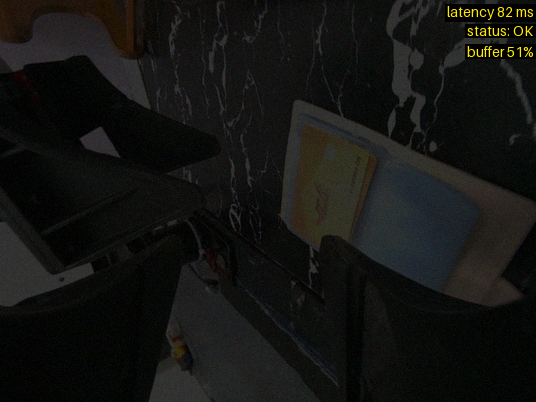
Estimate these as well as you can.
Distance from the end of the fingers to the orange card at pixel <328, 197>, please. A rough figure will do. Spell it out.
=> Four inches.
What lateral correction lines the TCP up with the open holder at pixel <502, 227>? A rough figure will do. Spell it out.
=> Four inches to the right.
